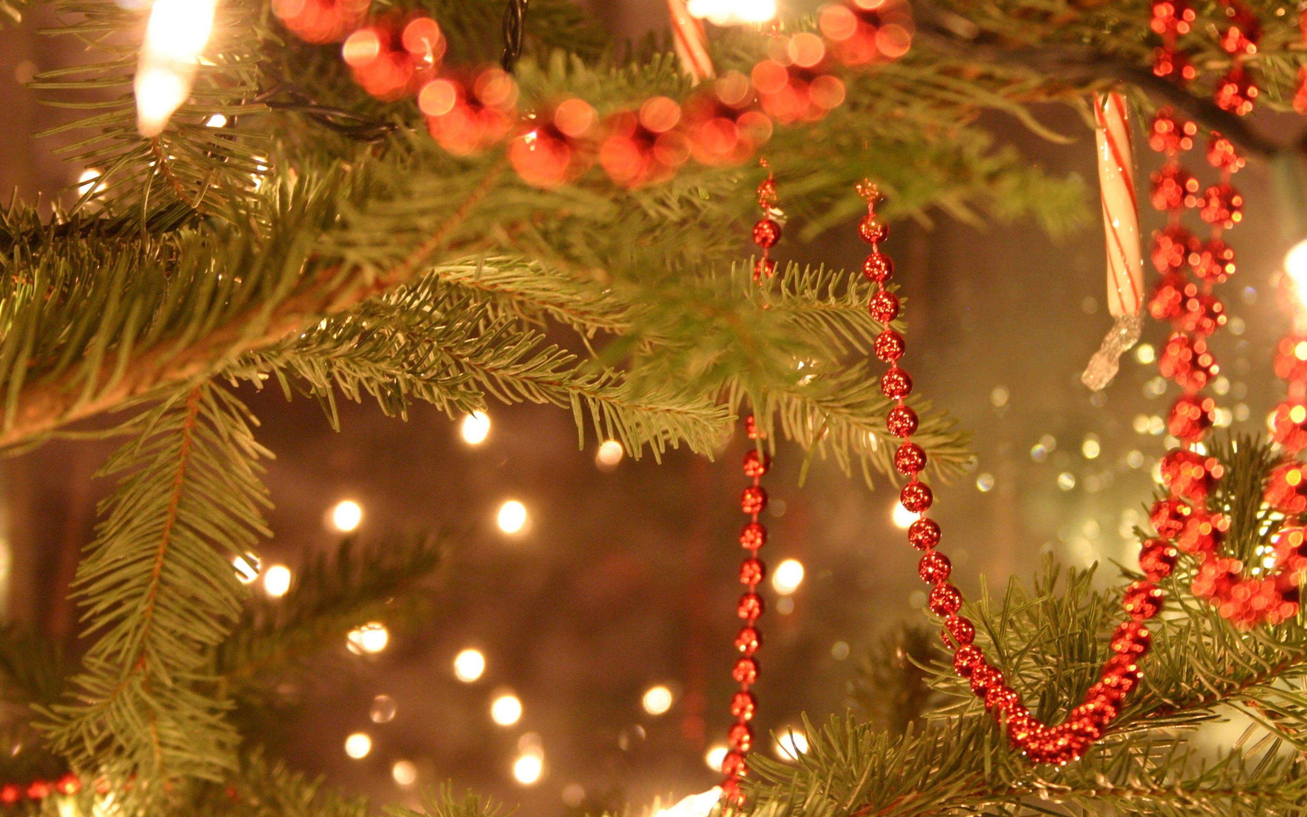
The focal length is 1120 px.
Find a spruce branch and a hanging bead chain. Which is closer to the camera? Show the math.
Spruce branch: pixel (165, 596), depth ≈ 28.5 cm
Hanging bead chain: pixel (753, 532), depth ≈ 34.2 cm
Depths: 28.5 < 34.2
Closer to the camera: spruce branch
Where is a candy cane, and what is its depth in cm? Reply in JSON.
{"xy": [1118, 238], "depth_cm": 29.6}
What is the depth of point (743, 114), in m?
0.173
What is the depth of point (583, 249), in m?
0.189
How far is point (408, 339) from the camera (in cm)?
29.1
